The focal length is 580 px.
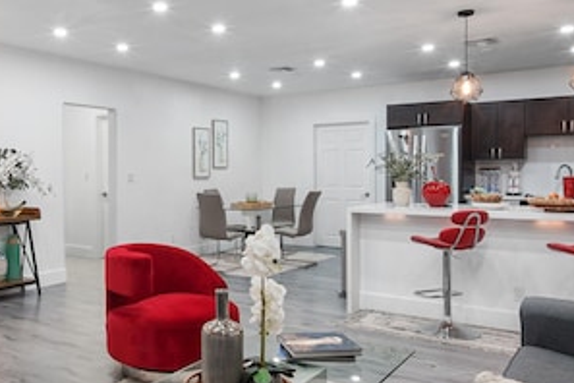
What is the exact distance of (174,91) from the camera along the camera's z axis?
27.0 feet

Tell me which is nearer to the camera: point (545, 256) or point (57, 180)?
point (545, 256)

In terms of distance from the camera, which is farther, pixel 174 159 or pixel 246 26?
pixel 174 159

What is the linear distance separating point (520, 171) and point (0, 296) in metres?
6.77

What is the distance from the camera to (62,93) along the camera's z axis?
635 cm

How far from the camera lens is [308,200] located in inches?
323

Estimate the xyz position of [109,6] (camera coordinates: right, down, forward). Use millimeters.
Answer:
(-1485, -1536, 4559)

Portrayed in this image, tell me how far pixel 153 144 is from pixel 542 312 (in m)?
5.93

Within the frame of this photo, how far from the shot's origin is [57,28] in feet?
16.8

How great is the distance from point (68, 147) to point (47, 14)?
165 inches

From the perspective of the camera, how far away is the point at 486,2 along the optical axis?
5.03 m

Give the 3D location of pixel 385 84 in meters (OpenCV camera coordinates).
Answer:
(1.45, -1.67, 9.24)

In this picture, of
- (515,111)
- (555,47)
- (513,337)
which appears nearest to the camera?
(513,337)

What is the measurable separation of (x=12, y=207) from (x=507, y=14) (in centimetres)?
506

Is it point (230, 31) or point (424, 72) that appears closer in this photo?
point (230, 31)

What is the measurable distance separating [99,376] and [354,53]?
189 inches

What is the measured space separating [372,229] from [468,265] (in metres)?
0.85

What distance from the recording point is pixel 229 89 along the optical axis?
9352mm

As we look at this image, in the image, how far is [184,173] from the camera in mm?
8446

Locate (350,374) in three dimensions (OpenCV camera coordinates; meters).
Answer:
(0.25, 0.78, 2.57)

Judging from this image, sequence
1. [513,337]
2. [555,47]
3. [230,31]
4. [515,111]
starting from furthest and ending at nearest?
1. [515,111]
2. [555,47]
3. [230,31]
4. [513,337]

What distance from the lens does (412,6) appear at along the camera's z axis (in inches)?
199

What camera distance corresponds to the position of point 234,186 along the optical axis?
380 inches
